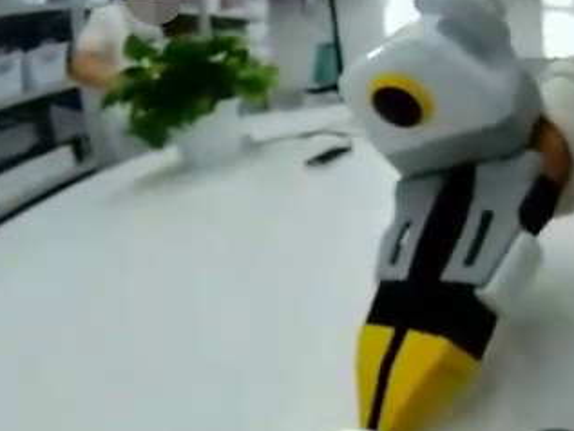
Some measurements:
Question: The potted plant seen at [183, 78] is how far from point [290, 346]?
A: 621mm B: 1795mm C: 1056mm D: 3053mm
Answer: A

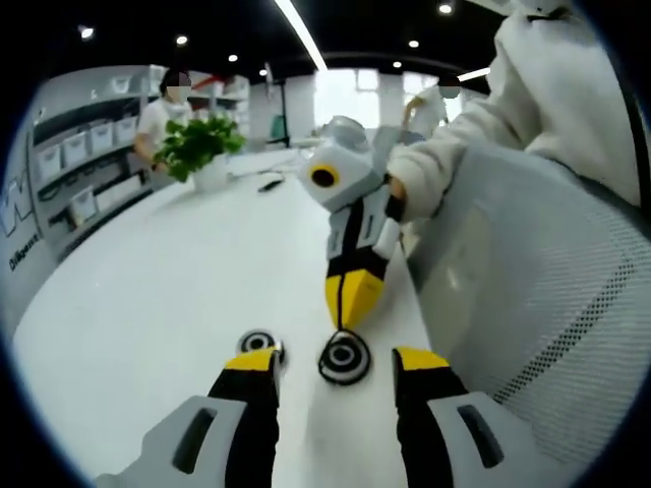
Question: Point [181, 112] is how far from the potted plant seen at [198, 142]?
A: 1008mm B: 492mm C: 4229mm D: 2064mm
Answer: A

